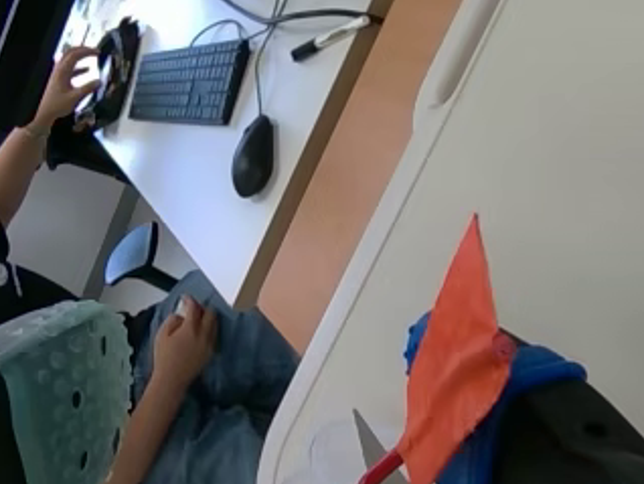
The spot at (x=161, y=406) and the spot at (x=418, y=201) differ in depth, and the closer of them is the spot at (x=418, y=201).
The spot at (x=165, y=393) is at a depth of 1.2 meters.
Checking the spot at (x=598, y=331) against the spot at (x=446, y=1), the farther from the camera turns out to be the spot at (x=446, y=1).
The distance between the lens and the spot at (x=276, y=371) is 1.3 meters.
The spot at (x=122, y=51) lies at roughly 1.5 meters from the camera.
The spot at (x=418, y=201) lies at a distance from the spot at (x=446, y=1) of about 0.5 meters.
Measured in 3D, the distance from the spot at (x=122, y=51) to the spot at (x=161, y=406) is 0.6 meters.
